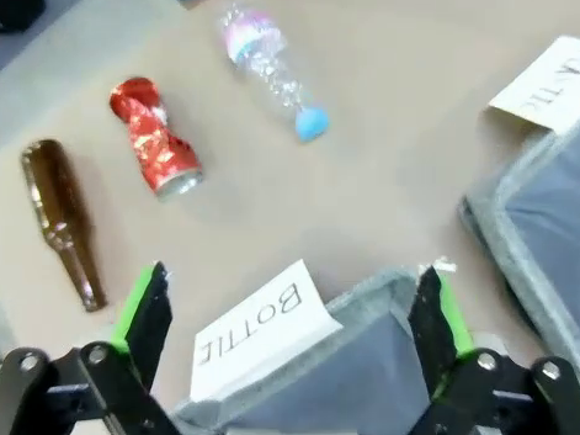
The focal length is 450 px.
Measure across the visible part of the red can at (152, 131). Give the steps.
Physical size ≈ 13.2 cm
Edges: (127, 80), (183, 193)
Apparent size = √((183 - 127)² + (193 - 80)²) = 126 px
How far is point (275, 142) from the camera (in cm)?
45.0
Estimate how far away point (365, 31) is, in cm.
45.8
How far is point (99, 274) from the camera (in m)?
0.457
